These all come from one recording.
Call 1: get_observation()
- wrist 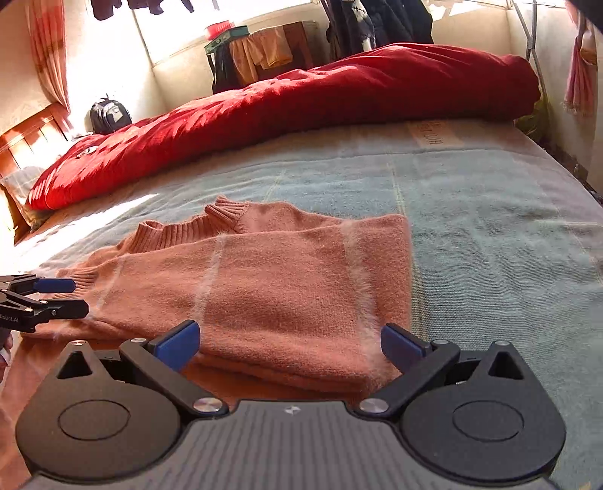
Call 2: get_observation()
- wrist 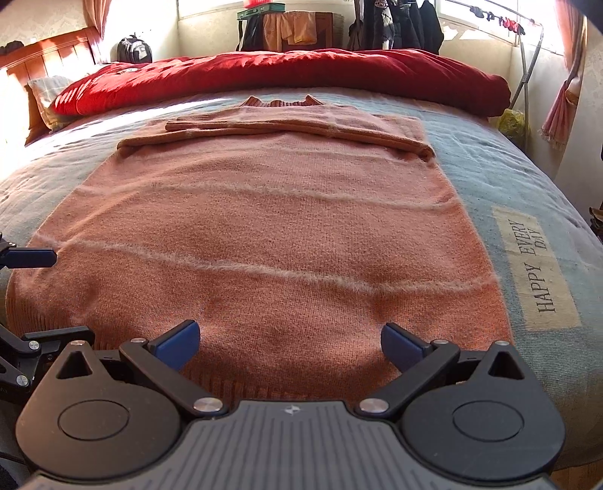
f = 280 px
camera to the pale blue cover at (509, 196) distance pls approximately 10.9 in
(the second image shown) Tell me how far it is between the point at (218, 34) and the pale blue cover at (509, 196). approximately 108.5 in
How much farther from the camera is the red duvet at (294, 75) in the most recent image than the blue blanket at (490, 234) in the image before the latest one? 18.4 in
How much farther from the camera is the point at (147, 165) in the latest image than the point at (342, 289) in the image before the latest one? 5.4 in
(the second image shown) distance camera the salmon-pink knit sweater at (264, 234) approximately 8.4 in
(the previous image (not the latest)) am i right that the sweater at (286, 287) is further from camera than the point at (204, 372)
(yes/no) yes
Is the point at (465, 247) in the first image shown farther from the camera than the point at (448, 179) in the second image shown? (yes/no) no
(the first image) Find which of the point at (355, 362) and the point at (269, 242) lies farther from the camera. the point at (269, 242)
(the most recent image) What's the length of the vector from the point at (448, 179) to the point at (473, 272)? approximately 6.4 in
